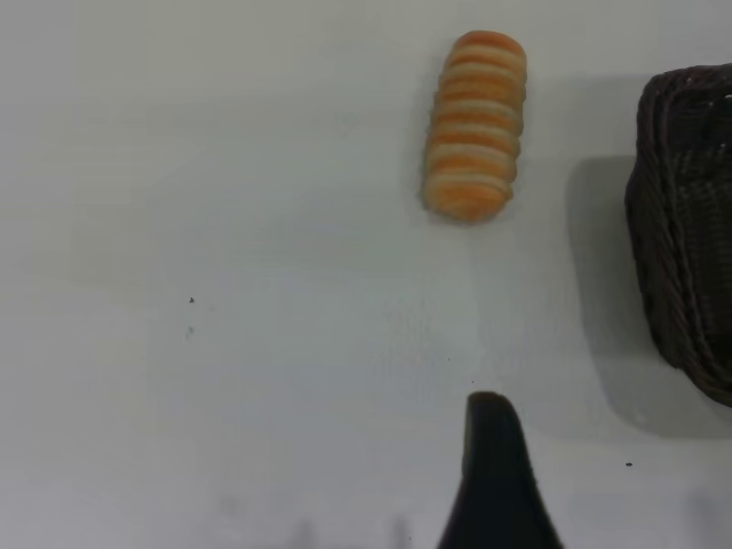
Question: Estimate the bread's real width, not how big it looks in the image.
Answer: 6.4 cm.

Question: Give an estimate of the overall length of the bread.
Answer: 13.5 cm.

